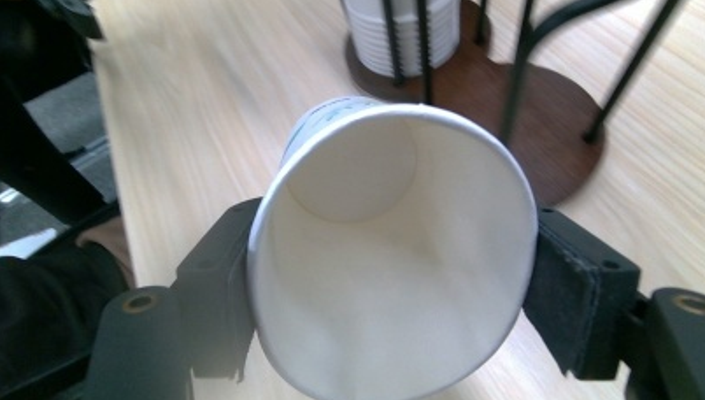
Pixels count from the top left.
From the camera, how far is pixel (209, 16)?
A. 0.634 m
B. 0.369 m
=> B. 0.369 m
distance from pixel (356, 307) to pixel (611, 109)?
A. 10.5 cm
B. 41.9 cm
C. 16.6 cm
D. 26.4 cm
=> C. 16.6 cm
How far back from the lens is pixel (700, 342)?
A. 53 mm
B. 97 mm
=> A. 53 mm
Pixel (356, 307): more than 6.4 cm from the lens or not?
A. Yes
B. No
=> A. Yes
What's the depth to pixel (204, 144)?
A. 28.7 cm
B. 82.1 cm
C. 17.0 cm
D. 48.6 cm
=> A. 28.7 cm
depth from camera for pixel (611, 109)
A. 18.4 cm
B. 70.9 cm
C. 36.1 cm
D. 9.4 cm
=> A. 18.4 cm
